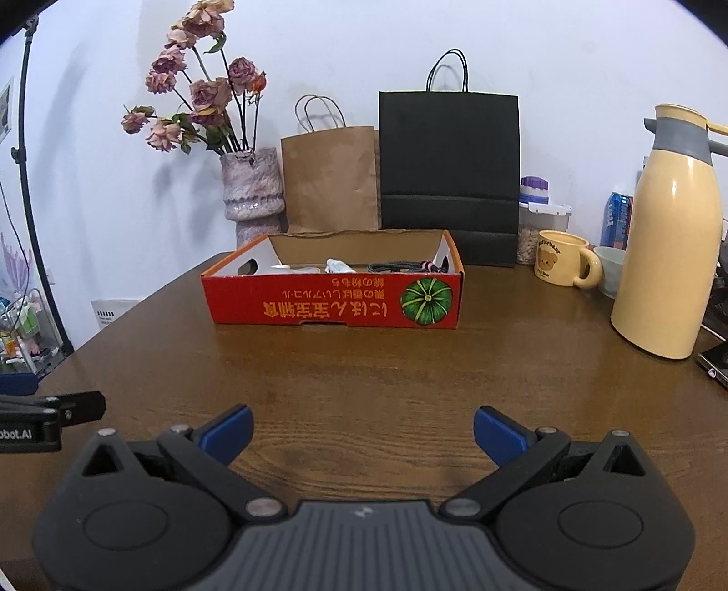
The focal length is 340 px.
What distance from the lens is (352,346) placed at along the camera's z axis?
0.376 meters

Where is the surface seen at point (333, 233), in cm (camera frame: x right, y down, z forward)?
(-5.7, -16.9, 59.1)

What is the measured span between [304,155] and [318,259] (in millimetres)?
242

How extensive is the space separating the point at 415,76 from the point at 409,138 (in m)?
0.188

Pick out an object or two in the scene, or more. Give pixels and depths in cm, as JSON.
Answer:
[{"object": "box", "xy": [332, 298], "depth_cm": 39.8}]

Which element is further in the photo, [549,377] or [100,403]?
[549,377]

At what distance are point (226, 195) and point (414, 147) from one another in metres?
0.398

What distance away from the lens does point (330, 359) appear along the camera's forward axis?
358mm

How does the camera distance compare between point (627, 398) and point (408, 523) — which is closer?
point (408, 523)

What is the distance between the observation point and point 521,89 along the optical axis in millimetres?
523

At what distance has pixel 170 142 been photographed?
52.8 cm

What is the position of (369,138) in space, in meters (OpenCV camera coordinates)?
(0.008, -0.379, 0.602)

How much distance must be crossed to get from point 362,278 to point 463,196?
315 millimetres

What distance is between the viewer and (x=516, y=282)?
0.525 meters

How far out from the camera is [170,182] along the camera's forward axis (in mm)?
773

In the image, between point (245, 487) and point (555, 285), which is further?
point (555, 285)

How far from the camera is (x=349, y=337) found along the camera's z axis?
395mm

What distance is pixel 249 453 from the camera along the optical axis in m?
0.243
